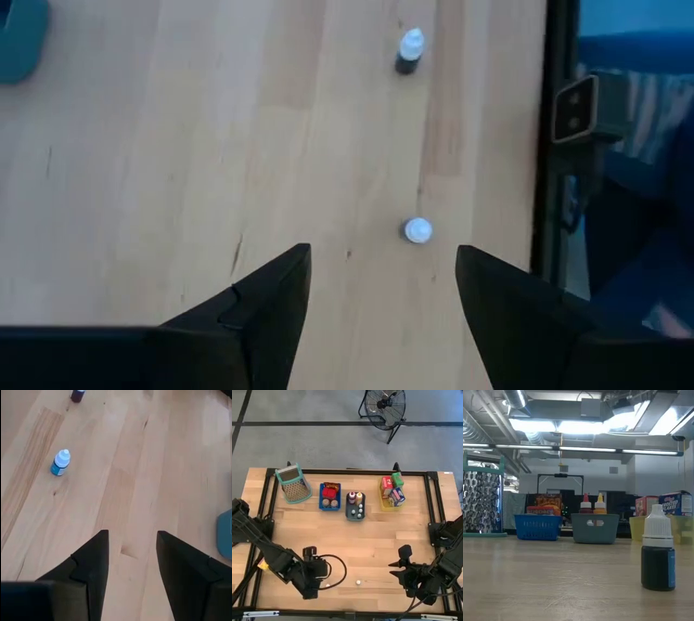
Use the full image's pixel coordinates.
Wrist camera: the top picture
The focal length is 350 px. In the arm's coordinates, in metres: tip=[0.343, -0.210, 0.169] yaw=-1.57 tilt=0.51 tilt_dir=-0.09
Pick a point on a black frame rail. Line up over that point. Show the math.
Black frame rail: at (555, 163)
Where the gripper would land: (353, 257)
Gap right in the picture ~ 0.164 m
Gap up in the picture ~ 0.075 m
Picture right, in the arm's axes = (cos(yaw), sin(yaw)) = (cos(-1.57), sin(-1.57)) = (0.001, -1.000)
Picture up, in the arm's axes = (-sin(yaw), cos(yaw)) = (1.000, 0.001)
Move = gap right * picture right + gap up * picture up = 0.164 * (0.001, -1.000) + 0.075 * (1.000, 0.001) = (0.075, -0.164) m
Target = tip + move = (0.343, -0.210) + (0.075, -0.164) = (0.418, -0.374) m
Length of the move = sqrt(0.075**2 + (-0.164)**2) = 0.180 m
Lined up already (within 0.02 m)? 0.180 >= 0.02, so no
